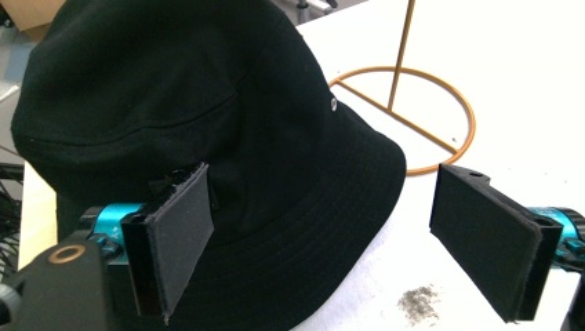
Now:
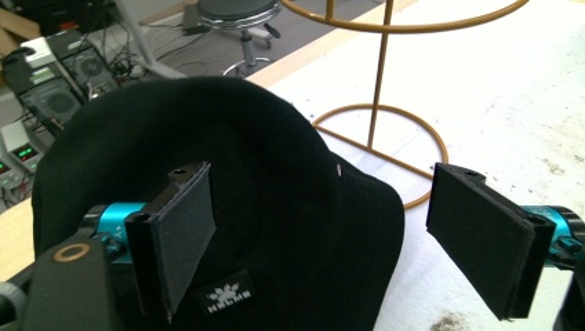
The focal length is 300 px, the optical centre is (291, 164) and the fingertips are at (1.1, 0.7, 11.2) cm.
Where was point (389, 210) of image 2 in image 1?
[388, 165]
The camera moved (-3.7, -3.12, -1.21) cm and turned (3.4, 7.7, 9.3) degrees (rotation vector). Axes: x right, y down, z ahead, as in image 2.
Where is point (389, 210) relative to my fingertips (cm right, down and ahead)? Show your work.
Match in image 1: (388, 165)
Lens distortion: small
Corrected for the turn = (388, 165) rotated by (-3.4, -7.7, -9.3) degrees = (346, 170)
Shift in x = 346 - 389 = -43 px
Pixels from centre = 346 - 291 = 55 px
Depth = (focal length · move right - pixels from centre · move ahead) / shift = (300 · (-3.7) - 55 · (-1.21)) / (-43) = (-1110 - (-66.55)) / (-43) = -1043.45 / (-43) = 24.3 cm
Right of the camera = (x - centre x) · depth / focal length = (389 - 291) · 24.3 / 300 = 7.9 cm
Down from the camera = (y - centre y) · depth / focal length = (210 - 164) · 24.3 / 300 = 3.7 cm
From the fingertips = (right, down, depth) - fingertips = (7.9, 3.7, 24.3) - (1.1, 0.7, 11.2) = (6.8, 3.0, 13.1) cm
Between the fingers? no
